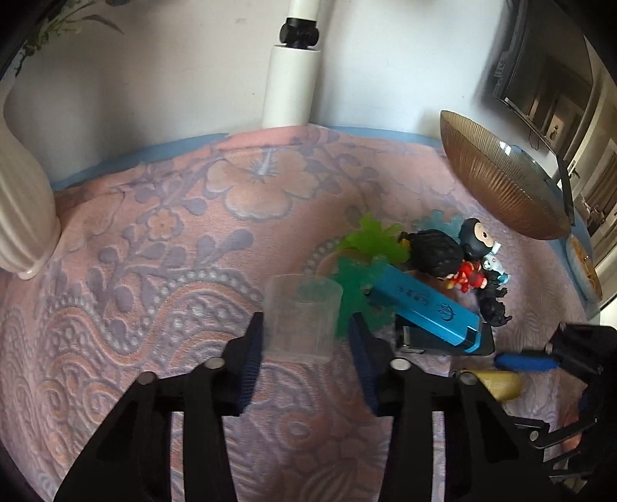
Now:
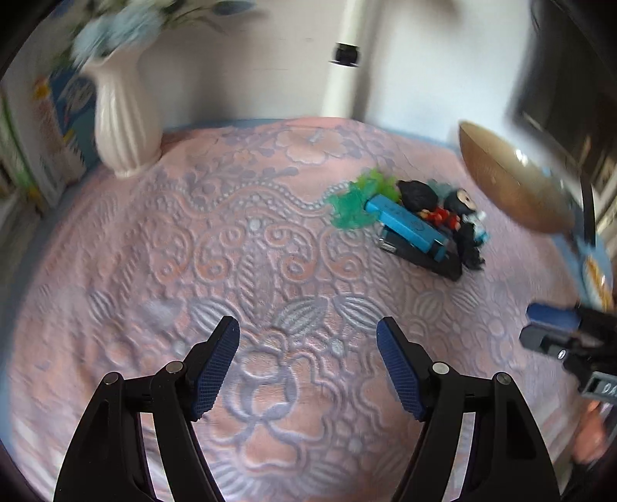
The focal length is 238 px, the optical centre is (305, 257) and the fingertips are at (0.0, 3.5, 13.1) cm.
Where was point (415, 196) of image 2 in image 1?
[439, 260]
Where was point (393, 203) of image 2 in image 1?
[405, 275]
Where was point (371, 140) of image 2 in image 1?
[342, 155]
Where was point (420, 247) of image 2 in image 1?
[451, 341]
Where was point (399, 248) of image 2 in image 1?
[426, 349]
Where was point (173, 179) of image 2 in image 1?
[75, 287]
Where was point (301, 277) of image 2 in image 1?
[311, 441]
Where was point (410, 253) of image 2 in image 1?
[438, 349]
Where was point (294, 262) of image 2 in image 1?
[293, 422]
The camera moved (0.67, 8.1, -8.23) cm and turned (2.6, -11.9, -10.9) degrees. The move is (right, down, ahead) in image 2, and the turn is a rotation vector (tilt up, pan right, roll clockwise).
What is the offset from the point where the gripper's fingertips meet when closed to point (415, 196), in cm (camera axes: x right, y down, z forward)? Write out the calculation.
Same point in image 1: (439, 260)
Lens distortion: too large to triangulate
Estimated depth ≈ 19.7 cm
Right of the camera ≈ 10.1 cm
Down from the camera ≈ -5.6 cm
Offset = (right, down, depth) - fingertips = (10.1, -5.6, 19.7) - (0.0, 3.5, 13.1) = (10.1, -9.1, 6.6) cm
Between the fingers? no
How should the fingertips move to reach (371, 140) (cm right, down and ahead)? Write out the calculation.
Same point in image 1: (342, 155)
Lens distortion: too large to triangulate
Estimated depth ≈ 28.2 cm
Right of the camera ≈ 8.8 cm
Down from the camera ≈ -15.6 cm
Offset = (right, down, depth) - fingertips = (8.8, -15.6, 28.2) - (0.0, 3.5, 13.1) = (8.8, -19.1, 15.1) cm
Between the fingers? no
